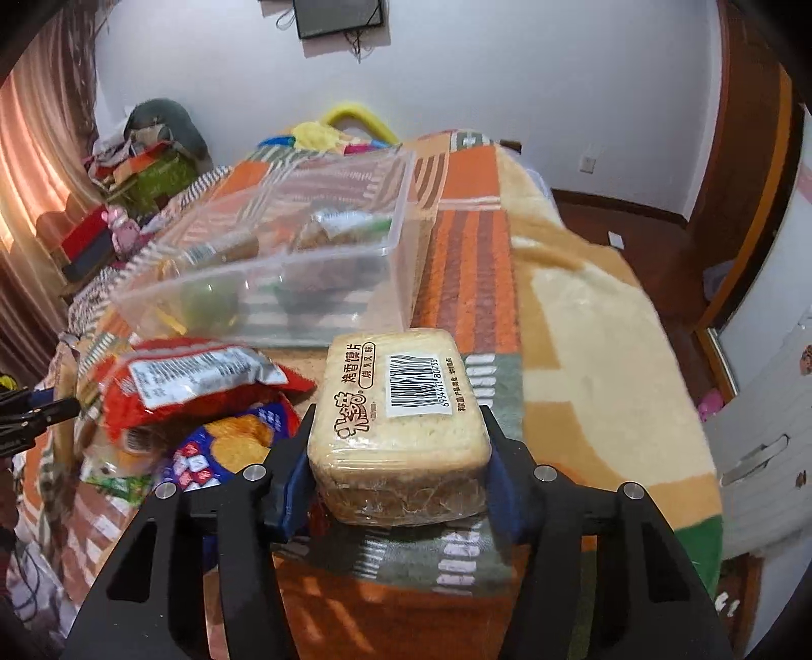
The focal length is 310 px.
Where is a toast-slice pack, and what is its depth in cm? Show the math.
Position in the image: (399, 421)
Endpoints: (310, 436), (484, 421)
Apparent span = sqrt((484 - 310)^2 + (436 - 421)^2) = 175 px
Actual span ≈ 5.5 cm
Depth = focal length * actual span / apparent span = 310 * 5.5 / 175 = 9.7 cm
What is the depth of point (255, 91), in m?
1.11
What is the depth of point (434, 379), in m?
0.11
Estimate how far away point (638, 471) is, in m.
0.11
